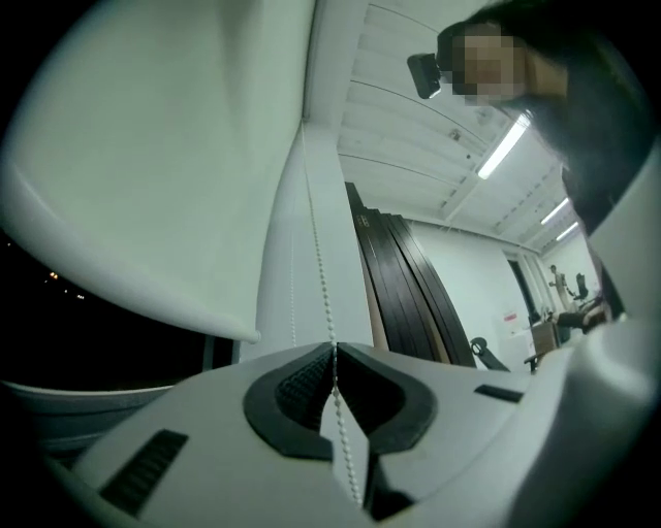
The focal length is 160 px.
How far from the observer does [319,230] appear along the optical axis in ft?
1.253

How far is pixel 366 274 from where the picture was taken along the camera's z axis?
0.413 metres

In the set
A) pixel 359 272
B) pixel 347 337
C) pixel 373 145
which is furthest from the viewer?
pixel 373 145

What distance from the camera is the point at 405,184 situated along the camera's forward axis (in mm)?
1599

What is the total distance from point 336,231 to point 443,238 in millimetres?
2289

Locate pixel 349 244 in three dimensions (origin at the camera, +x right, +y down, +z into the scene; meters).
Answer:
(0.046, -0.047, 0.373)

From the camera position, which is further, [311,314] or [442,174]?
[442,174]

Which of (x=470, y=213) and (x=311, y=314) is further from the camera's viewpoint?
(x=470, y=213)

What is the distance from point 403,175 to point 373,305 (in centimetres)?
172.7

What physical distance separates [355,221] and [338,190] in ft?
0.385

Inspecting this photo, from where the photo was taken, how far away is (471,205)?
1.707 metres

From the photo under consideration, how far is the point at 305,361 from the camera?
0.247 feet

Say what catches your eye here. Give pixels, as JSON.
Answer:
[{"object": "beads", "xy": [322, 276]}]

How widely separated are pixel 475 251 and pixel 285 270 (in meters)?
2.955

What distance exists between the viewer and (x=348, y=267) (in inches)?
13.44

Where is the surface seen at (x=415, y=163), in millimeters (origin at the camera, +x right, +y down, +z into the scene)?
(906, -1079, 1368)

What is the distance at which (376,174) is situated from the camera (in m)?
1.513

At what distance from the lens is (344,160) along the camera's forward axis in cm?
137.1
